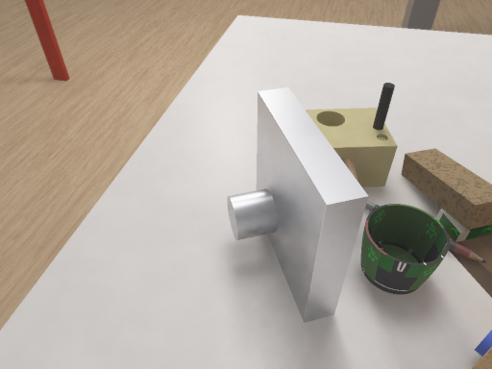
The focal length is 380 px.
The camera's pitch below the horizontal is 42 degrees.
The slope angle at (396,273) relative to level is 85 degrees.
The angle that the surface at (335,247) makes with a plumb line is 0 degrees.
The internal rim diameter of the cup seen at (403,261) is 69 millimeters.
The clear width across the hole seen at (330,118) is 35 millimeters.
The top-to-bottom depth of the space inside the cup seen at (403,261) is 53 millimeters.
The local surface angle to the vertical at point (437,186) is 0 degrees.
